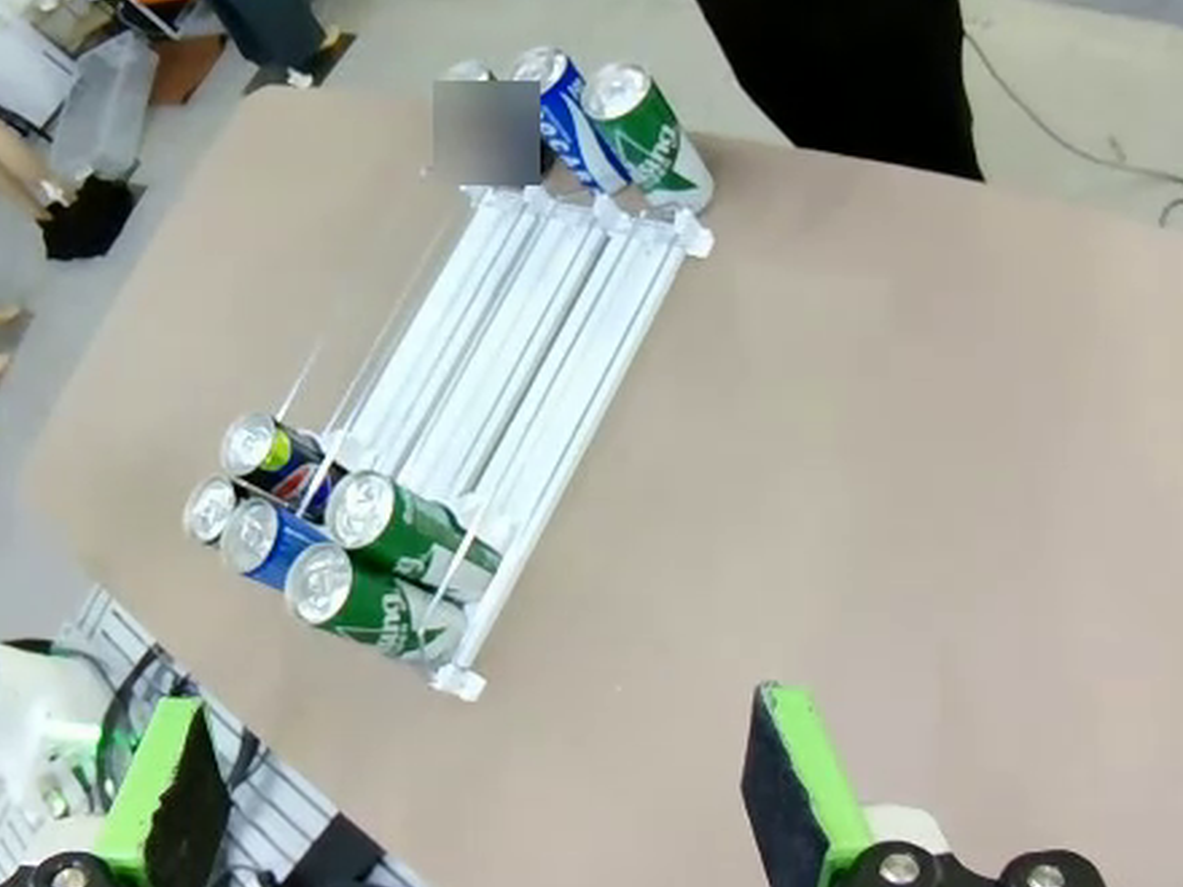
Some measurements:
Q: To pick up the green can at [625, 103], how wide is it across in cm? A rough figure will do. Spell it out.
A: Five centimetres.
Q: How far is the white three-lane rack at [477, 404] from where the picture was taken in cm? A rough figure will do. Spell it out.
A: Seventy-five centimetres.
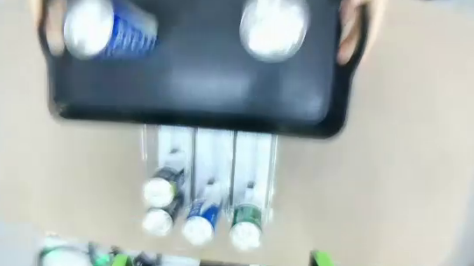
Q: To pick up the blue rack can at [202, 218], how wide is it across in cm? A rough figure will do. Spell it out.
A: Five centimetres.
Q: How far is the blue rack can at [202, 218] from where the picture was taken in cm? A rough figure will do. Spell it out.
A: Fifty centimetres.
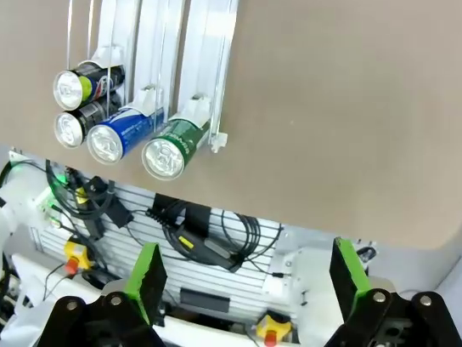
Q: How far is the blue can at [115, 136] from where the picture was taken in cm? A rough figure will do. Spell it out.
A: Thirty-three centimetres.
